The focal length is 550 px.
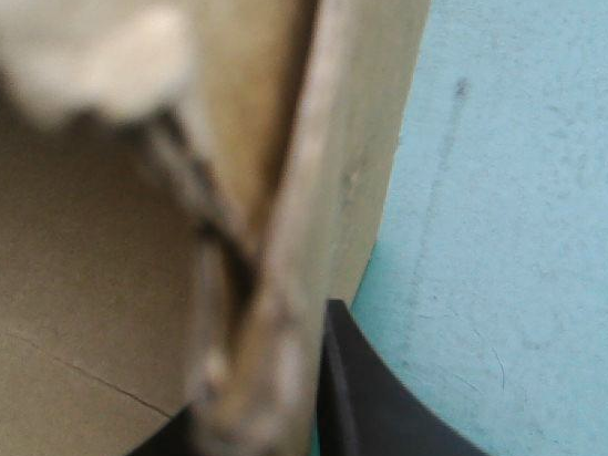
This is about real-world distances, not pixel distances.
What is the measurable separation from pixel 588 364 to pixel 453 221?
71mm

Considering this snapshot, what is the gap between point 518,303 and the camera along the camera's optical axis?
0.217 metres

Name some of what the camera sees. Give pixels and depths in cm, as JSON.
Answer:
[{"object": "teal-green cover", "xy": [516, 179], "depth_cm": 23.1}]

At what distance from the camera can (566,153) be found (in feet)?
0.761

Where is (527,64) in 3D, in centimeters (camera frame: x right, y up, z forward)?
(10.0, 7.3, 24.5)

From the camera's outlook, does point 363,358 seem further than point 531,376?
No

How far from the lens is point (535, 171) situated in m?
0.231

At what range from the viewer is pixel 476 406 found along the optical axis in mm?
208

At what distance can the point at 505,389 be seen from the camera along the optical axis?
20.9cm

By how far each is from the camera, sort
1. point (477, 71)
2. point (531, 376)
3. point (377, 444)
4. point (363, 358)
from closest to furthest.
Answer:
point (377, 444) → point (363, 358) → point (531, 376) → point (477, 71)

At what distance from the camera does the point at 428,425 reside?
7.5 cm

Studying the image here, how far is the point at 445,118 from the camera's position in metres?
0.242

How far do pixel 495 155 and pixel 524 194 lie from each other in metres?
0.020

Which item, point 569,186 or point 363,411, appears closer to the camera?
point 363,411

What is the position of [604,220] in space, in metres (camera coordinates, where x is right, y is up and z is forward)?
(0.119, 0.003, 0.222)

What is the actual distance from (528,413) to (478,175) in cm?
9.4

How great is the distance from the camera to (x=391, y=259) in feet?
0.743

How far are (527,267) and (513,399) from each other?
50 mm
